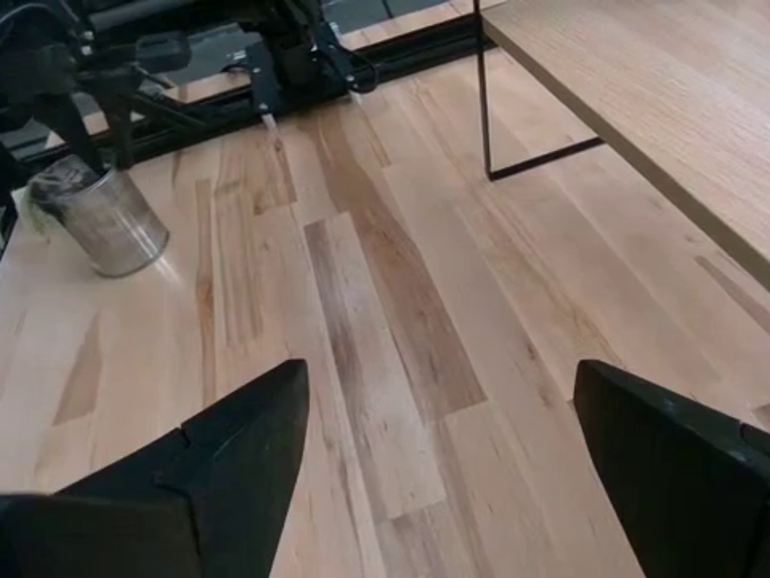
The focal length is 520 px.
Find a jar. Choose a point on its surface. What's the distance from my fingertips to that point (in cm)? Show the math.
Where the fingertips would meet: pixel (454, 379), depth ≈ 10.9 cm
Jar: pixel (113, 217), depth ≈ 47.6 cm
Forward = object depth - fingertip depth = 47.6 - 10.9 = 36.7 cm
Right of the fingertips ≈ -27.8 cm
Down from the fingertips ≈ -8.6 cm
Distance = √(forward² + right² + down²) = √(36.7² + (-27.8)² + (-8.6)²) = 46.8 cm
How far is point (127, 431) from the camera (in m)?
0.371
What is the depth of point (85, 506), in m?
0.041
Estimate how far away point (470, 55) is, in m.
0.656
